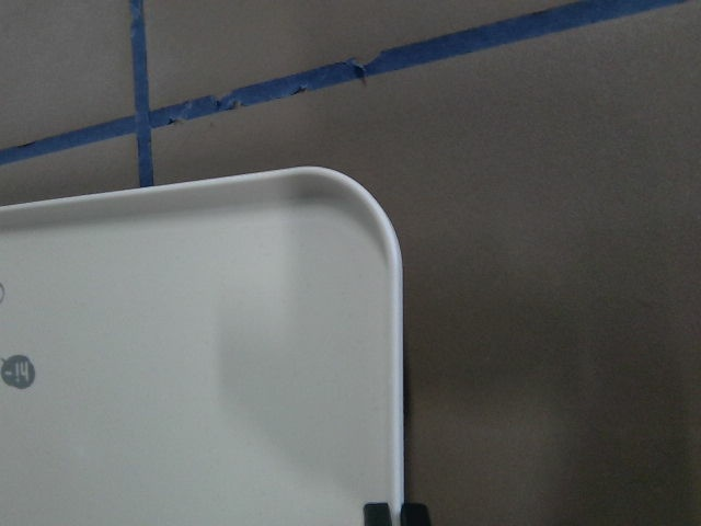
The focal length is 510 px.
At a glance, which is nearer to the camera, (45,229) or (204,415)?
(204,415)

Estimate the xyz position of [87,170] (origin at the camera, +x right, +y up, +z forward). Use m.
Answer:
(-0.156, 0.054, 0.299)

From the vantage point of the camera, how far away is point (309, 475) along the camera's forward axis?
0.202 metres

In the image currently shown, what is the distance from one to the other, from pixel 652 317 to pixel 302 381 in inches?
5.31

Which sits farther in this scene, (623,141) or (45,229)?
(45,229)

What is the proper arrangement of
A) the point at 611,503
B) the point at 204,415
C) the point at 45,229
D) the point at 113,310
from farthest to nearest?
the point at 45,229 → the point at 113,310 → the point at 204,415 → the point at 611,503

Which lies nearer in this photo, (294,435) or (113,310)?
(294,435)

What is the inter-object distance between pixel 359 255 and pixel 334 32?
111mm

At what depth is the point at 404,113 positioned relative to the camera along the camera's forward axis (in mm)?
224

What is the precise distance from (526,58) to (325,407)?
0.162 m

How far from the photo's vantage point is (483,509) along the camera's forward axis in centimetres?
20.5

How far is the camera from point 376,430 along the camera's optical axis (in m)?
0.197

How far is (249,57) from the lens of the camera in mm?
257

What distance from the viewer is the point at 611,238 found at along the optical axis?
0.192 meters

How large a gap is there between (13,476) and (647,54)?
13.46 inches

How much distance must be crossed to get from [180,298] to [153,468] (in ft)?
0.252

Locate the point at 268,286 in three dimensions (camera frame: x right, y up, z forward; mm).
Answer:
(-35, -11, 213)

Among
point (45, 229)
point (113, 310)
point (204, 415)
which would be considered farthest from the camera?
point (45, 229)

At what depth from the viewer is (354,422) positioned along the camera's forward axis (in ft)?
0.655

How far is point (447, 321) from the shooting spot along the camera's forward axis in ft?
0.700

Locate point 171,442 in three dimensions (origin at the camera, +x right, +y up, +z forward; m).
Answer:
(-0.080, -0.080, 0.224)

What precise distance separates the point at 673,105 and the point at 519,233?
71 mm

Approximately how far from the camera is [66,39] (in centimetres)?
30.9
